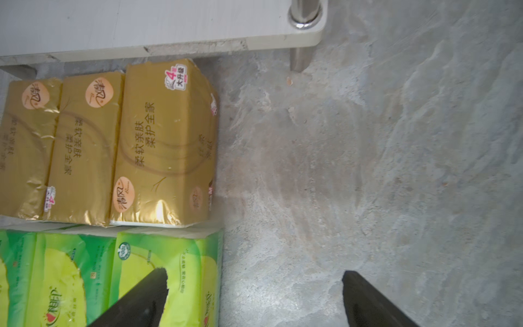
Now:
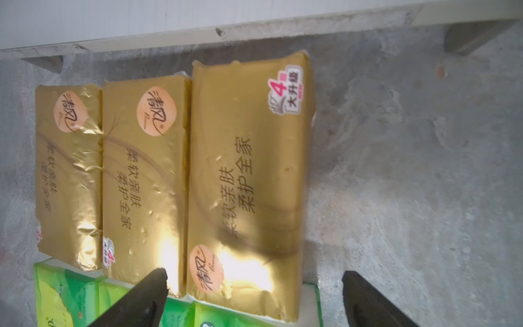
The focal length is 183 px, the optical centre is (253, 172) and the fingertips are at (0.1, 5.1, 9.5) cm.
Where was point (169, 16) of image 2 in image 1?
[115, 39]
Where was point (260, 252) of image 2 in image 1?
[158, 173]
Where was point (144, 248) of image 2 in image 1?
[80, 188]
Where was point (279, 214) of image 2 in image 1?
[171, 148]
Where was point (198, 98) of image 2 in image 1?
[126, 83]
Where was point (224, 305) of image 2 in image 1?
[135, 219]
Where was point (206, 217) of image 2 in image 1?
[125, 156]
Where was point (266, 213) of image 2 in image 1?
[162, 147]
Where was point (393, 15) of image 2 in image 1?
[234, 42]
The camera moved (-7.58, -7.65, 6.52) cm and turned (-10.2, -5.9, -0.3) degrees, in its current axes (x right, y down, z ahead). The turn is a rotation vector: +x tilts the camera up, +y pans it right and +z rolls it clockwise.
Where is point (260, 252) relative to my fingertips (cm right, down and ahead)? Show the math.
Same point in image 1: (158, 173)
Lens distortion: small
Corrected for the turn = (158, 173) rotated by (10.2, 5.9, 0.3) degrees = (180, 140)
Shift in y = 140 − 252 = -112 px
Pixels from centre = 140 − 172 = -32 px
Depth = (focal length × move down − pixels from centre × move ahead) ÷ shift = (183 × (-7.65) − (-32) × 6.52) ÷ (-112) = (-1399.95 − (-208.64)) ÷ (-112) = -1191.31 ÷ (-112) = 10.6 cm
Right of the camera ≈ 0.4 cm
Down from the camera ≈ 4.3 cm
Offset = (right, down, depth) − fingertips = (0.4, 4.3, 10.6) − (0.1, 5.1, 9.5) = (0.3, -0.8, 1.1) cm
Would closing now pinch that exact spot? maybe
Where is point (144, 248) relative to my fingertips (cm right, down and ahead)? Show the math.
Same point in image 1: (80, 188)
Lens distortion: small
Corrected for the turn = (80, 188) rotated by (10.2, 5.9, 0.3) degrees = (113, 155)
Shift in y = 155 − 248 = -93 px
Pixels from centre = 155 − 172 = -17 px
Depth = (focal length × move down − pixels from centre × move ahead) ÷ shift = (183 × (-7.65) − (-17) × 6.52) ÷ (-93) = (-1399.95 − (-110.84)) ÷ (-93) = -1289.11 ÷ (-93) = 13.9 cm
Right of the camera ≈ -8.2 cm
Down from the camera ≈ 5.3 cm
Offset = (right, down, depth) − fingertips = (-8.2, 5.3, 13.9) − (0.1, 5.1, 9.5) = (-8.3, 0.2, 4.4) cm
Would closing now pinch that exact spot? no
